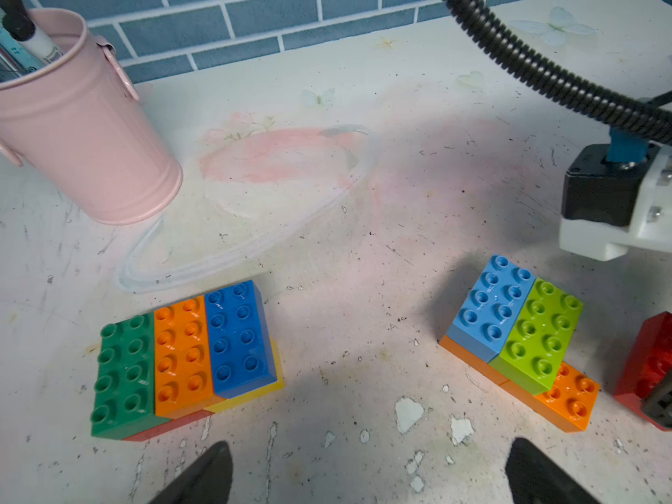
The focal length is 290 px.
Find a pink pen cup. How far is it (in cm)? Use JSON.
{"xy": [77, 135], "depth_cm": 20.8}
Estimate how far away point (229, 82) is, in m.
0.37
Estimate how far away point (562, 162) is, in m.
0.30
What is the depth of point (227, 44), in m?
0.41
